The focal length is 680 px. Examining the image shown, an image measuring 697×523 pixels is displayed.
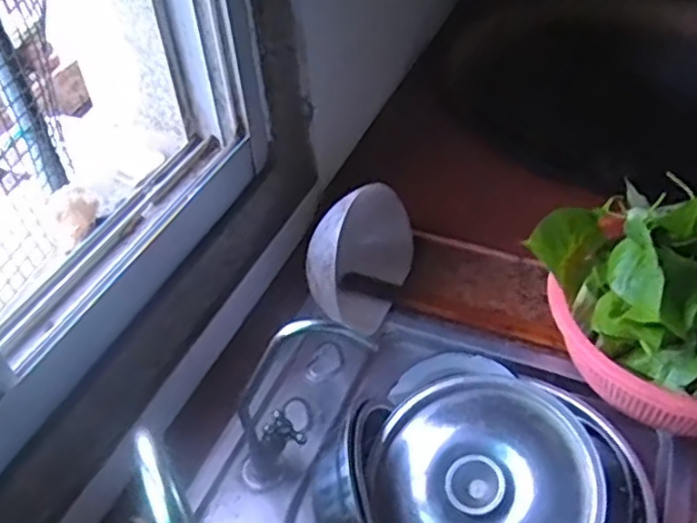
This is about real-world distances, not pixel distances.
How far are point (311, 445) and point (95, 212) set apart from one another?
0.316 m

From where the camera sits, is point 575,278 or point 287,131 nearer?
point 575,278

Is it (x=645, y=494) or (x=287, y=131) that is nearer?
(x=645, y=494)

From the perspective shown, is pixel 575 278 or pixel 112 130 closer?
pixel 575 278

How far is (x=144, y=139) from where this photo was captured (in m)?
0.818

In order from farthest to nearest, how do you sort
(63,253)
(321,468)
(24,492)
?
(63,253) > (321,468) > (24,492)

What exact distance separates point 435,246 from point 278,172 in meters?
0.215

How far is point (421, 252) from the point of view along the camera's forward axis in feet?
2.699

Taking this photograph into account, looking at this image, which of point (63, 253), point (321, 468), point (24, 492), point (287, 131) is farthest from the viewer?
point (287, 131)

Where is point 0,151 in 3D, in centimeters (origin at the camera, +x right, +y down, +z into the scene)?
(-31.0, -9.8, 61.1)

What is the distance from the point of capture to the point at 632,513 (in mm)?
583

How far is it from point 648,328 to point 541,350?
0.173 m

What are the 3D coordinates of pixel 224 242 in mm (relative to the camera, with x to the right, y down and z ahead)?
(-132, -20, 725)

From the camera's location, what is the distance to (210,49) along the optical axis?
0.671 meters

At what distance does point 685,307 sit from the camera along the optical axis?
1.889ft

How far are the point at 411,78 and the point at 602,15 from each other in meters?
0.474

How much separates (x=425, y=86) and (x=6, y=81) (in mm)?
634

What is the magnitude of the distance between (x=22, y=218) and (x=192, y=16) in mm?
250

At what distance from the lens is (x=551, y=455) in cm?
57.0

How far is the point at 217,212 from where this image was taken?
714 millimetres

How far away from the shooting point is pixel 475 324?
2.456ft

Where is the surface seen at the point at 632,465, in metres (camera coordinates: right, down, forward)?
(0.253, 0.182, 0.599)

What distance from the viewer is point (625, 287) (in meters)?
0.597
